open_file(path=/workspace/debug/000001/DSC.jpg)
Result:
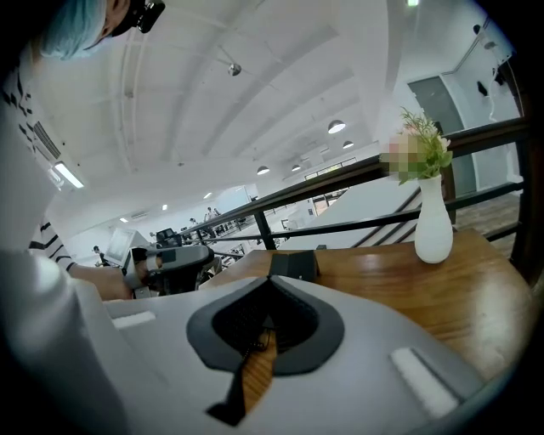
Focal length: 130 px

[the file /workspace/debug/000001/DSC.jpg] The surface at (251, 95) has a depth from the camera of 2.6 m.
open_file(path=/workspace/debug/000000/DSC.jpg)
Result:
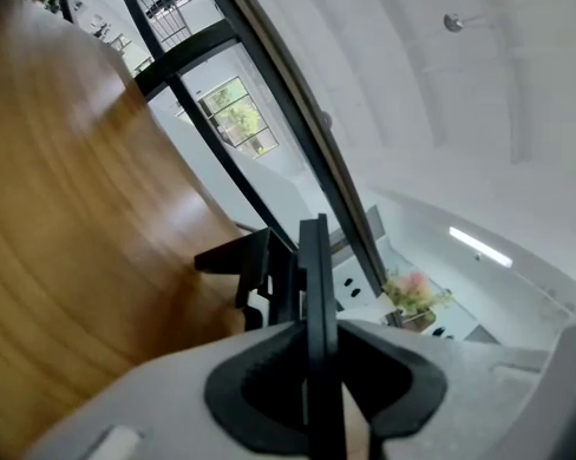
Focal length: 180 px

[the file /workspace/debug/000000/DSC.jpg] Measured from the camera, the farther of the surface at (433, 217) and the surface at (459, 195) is the surface at (433, 217).
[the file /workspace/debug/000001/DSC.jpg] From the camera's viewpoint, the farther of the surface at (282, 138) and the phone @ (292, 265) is the surface at (282, 138).
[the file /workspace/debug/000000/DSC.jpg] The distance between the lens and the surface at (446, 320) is 2.2 m.
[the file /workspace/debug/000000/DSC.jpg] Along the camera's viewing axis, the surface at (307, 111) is 0.4 m out.
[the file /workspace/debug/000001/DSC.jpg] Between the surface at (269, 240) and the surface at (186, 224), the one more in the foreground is the surface at (269, 240).
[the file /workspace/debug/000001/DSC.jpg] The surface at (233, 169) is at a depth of 5.1 m.
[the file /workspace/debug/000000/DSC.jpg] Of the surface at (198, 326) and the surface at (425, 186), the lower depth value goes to the surface at (198, 326).
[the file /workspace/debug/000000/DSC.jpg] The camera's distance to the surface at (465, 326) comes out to 1.9 m.
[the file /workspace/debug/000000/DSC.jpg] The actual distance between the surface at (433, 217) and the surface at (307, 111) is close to 2.4 m.
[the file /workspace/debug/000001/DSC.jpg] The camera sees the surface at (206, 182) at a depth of 4.6 m.
